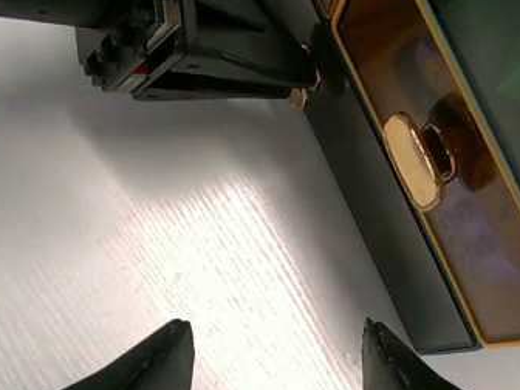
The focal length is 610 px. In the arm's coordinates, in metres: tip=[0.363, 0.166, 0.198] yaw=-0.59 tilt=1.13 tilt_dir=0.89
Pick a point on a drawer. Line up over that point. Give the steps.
Drawer: at (478, 228)
Going straight down, the gripper lands at: (223, 377)
Offset right in the image ≈ 0.085 m
Offset up in the image ≈ 0.051 m
Image right, in the arm's axes = (cos(yaw), sin(yaw)) = (cos(-0.59), sin(-0.59)) = (0.831, -0.556)
Image up, in the arm's axes = (-sin(yaw), cos(yaw)) = (0.556, 0.831)
Move = offset right × image right + offset up × image up = 0.085 × (0.831, -0.556) + 0.051 × (0.556, 0.831) = (0.099, -0.005) m
Goal = tip + move = (0.363, 0.166) + (0.099, -0.005) = (0.462, 0.161) m
Length of the move = √(0.099² + (-0.005)²) = 0.099 m
Already lined up (within 0.02 m)? 0.099 ≥ 0.02, so no
